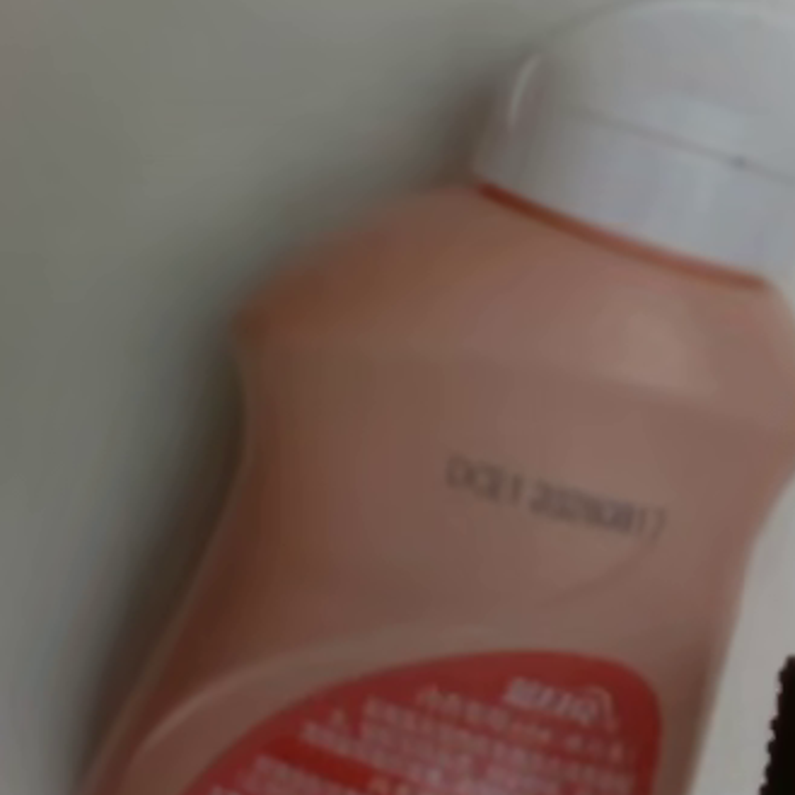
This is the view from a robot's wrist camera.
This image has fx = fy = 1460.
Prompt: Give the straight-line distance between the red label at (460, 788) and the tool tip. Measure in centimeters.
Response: 1.3 cm

